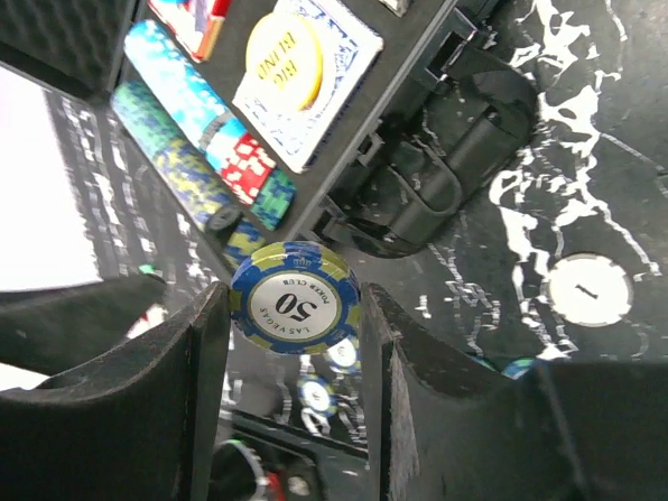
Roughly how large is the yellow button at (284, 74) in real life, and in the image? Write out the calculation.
Physical size ~ 4.7 cm
Opposite edges: (284, 14), (284, 109)
Apparent size = 109 - 14 = 95 px
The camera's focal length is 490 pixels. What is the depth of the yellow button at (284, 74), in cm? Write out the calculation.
Distance from the camera = focal length * physical size / apparent size = 490 * 4.7 / 95 = 24.2 cm
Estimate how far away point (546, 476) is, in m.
0.04
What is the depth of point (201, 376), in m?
0.11
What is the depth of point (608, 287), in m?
0.24
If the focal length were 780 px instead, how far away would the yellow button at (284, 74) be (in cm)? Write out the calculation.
Distance from the camera = focal length * physical size / apparent size = 780 * 4.7 / 95 = 38.6 cm
